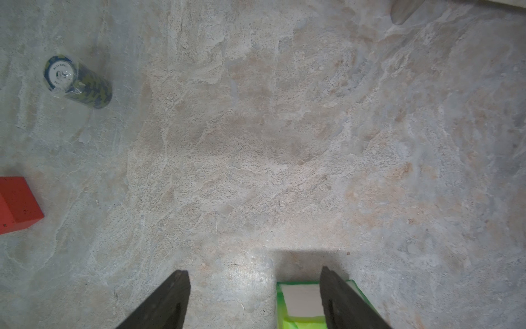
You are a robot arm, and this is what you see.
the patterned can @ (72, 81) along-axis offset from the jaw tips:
14.6 cm
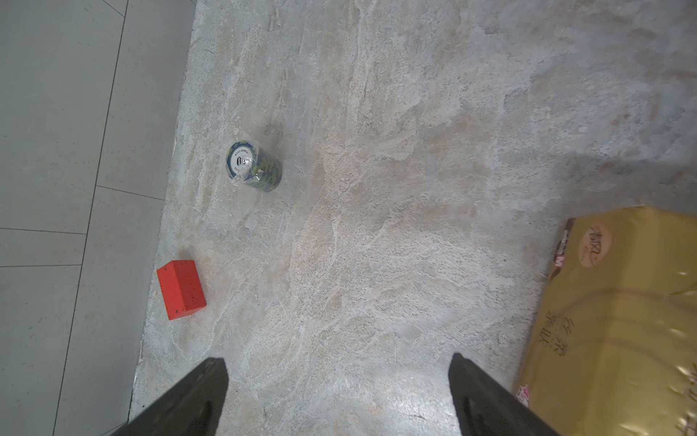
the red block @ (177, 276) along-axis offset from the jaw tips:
16.0 cm
